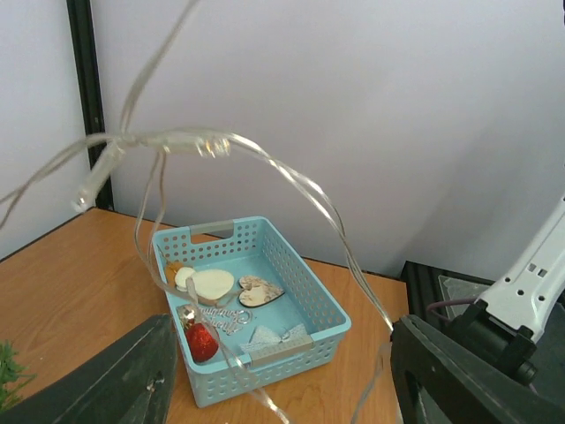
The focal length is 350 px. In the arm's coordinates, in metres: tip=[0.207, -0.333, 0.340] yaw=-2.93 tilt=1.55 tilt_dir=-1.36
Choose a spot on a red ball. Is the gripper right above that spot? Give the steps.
Red ball: pixel (203, 344)
Spot straight below the gripper: below the picture
Offset right in the picture ≈ -0.075 m
Offset up in the picture ≈ 0.251 m
Picture right, in the arm's axes = (cos(yaw), sin(yaw)) = (cos(-2.93), sin(-2.93)) = (-0.978, -0.210)
Picture up, in the arm's axes = (-sin(yaw), cos(yaw)) = (0.210, -0.978)
Move = offset right × picture right + offset up × picture up = -0.075 × (-0.978, -0.210) + 0.251 × (0.210, -0.978) = (0.126, -0.230) m
Target = tip + move = (0.207, -0.333) + (0.126, -0.230) = (0.333, -0.563) m
Length of the move = √(0.126² + (-0.230)²) = 0.262 m
Lined up (within 0.02 m)? 0.262 ≥ 0.02, so no
